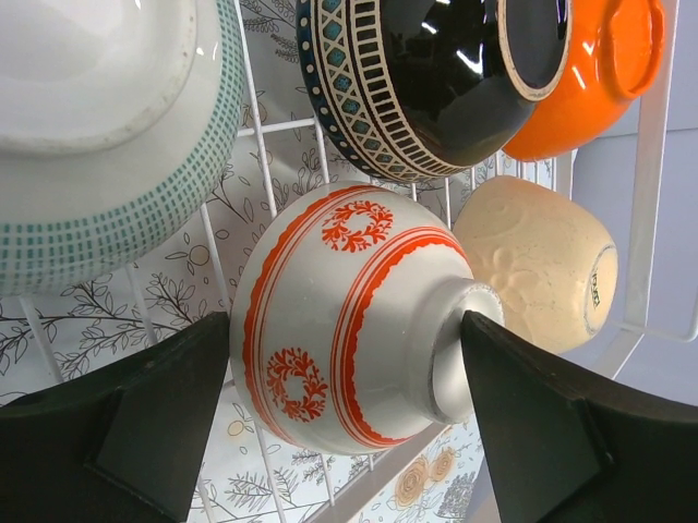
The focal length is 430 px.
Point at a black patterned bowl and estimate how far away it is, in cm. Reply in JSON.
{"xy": [420, 86], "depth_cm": 13.7}
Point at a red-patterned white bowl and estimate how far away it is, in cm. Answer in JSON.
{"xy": [357, 289], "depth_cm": 12.3}
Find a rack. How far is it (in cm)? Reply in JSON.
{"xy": [343, 506], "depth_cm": 19.8}
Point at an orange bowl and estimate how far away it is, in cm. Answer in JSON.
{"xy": [616, 46], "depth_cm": 19.6}
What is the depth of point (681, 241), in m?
0.394
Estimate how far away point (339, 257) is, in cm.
12.7
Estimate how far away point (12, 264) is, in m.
0.076
